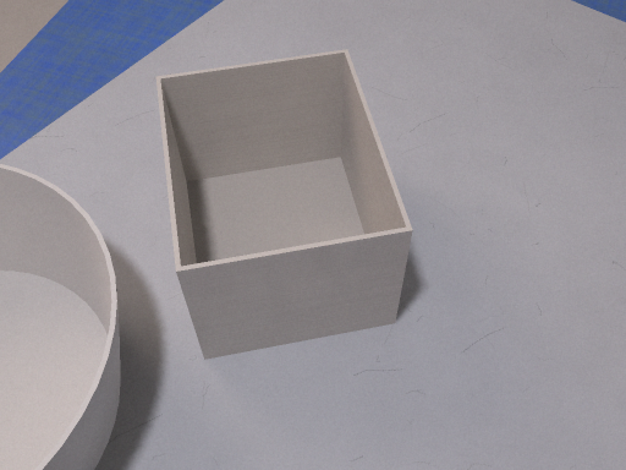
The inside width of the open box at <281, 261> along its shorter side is 3.0in.
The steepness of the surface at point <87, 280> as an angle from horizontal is 77 deg.
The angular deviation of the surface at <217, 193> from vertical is 90 deg.
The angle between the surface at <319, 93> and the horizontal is 90 deg.
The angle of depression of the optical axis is 54 deg.
